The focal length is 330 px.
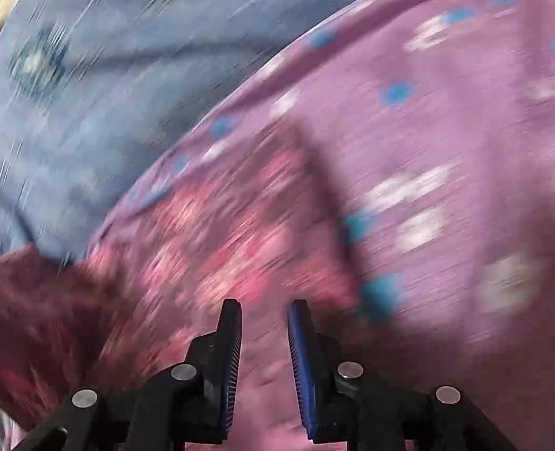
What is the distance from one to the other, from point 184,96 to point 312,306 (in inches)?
12.64

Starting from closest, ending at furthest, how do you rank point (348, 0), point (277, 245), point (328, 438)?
point (328, 438)
point (277, 245)
point (348, 0)

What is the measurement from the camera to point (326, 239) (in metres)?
0.157

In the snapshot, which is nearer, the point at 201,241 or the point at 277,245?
the point at 277,245

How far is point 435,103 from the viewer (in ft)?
0.601

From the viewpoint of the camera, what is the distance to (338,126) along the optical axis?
0.236 meters

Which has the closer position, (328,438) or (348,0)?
(328,438)

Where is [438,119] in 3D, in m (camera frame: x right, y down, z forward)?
(0.100, -0.064, 0.176)

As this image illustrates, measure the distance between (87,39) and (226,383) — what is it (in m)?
0.452

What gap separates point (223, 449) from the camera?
143mm

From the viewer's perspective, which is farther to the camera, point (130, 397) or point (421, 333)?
point (421, 333)

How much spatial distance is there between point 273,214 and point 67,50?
404mm

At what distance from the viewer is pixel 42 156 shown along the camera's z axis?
429 mm

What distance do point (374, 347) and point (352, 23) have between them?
0.272 meters

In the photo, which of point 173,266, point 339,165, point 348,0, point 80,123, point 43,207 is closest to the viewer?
point 339,165

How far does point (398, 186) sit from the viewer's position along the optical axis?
177 mm

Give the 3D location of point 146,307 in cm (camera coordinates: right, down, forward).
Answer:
(-10.6, 6.7, 24.6)

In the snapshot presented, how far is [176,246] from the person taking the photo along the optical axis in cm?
26.0

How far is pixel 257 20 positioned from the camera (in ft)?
1.001

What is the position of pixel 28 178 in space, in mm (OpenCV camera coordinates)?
(-440, -85, 453)

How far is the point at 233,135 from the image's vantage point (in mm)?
325

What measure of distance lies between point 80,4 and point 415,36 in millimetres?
410

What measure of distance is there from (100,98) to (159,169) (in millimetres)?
137
